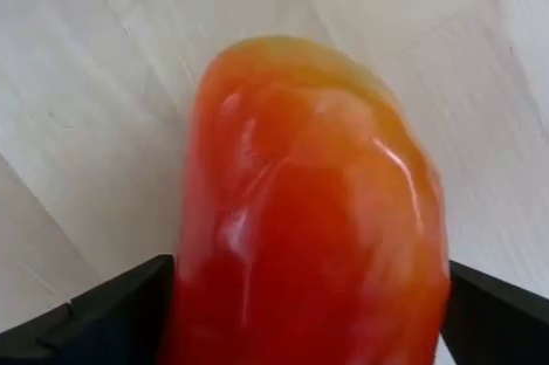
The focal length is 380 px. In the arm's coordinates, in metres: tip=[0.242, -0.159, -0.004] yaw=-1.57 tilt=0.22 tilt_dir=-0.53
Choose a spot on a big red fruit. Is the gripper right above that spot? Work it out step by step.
Big red fruit: pixel (304, 234)
Going straight down, the gripper lands at: (305, 273)
Offset right in the image ≈ -0.009 m
Offset up in the image ≈ 0.021 m
Image right, in the arm's axes = (cos(yaw), sin(yaw)) = (cos(-1.57), sin(-1.57)) = (0.001, -1.000)
Image up, in the arm's axes = (-sin(yaw), cos(yaw)) = (1.000, 0.001)
Move = offset right × image right + offset up × image up = -0.009 × (0.001, -1.000) + 0.021 × (1.000, 0.001) = (0.021, 0.009) m
New position = tip + move = (0.242, -0.159) + (0.021, 0.009) = (0.263, -0.150) m
Length of the move = √(0.021² + 0.009²) = 0.023 m
Lined up (within 0.02 m)? 0.023 ≥ 0.02, so no
